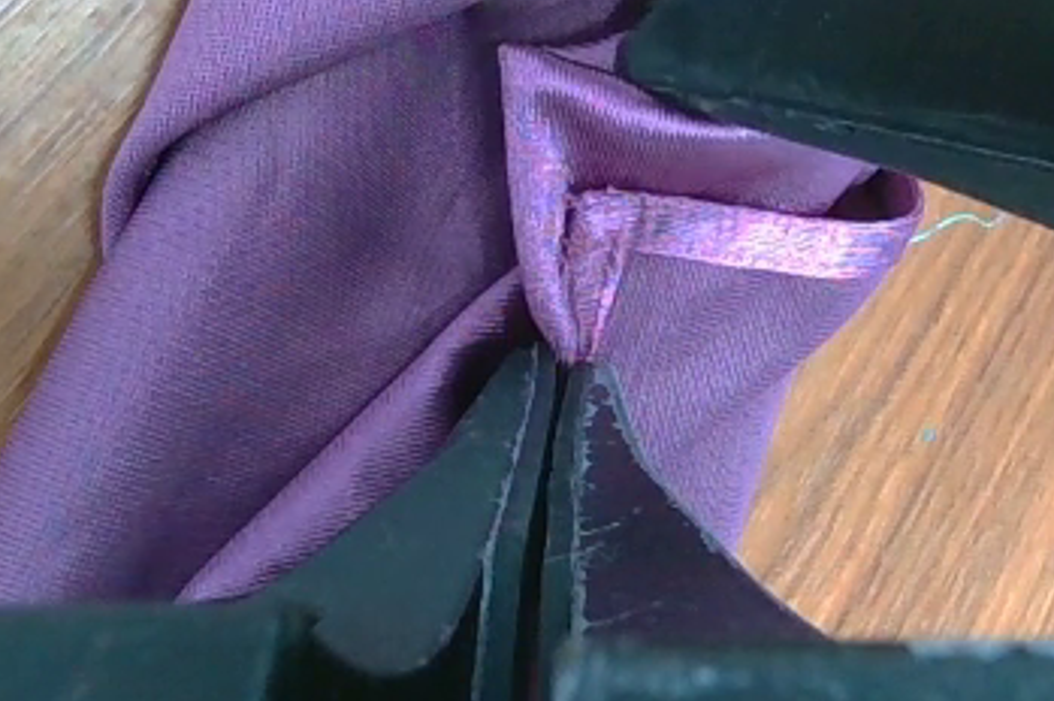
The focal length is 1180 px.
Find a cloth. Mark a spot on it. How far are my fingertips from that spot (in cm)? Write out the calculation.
Where the fingertips would meet: at (558, 386), depth ≈ 14.8 cm
Cloth: at (394, 167), depth ≈ 13.8 cm
Ahead = object depth - fingertip depth = 13.8 - 14.8 = -1.0 cm
Right of the fingertips ≈ -1.9 cm
Down from the fingertips ≈ -2.7 cm
Distance = √(ahead² + right² + down²) = √((-1.0)² + (-1.9)² + (-2.7)²) = 3.4 cm
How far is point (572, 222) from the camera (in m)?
0.14
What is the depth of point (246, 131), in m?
0.13
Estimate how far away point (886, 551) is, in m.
0.20
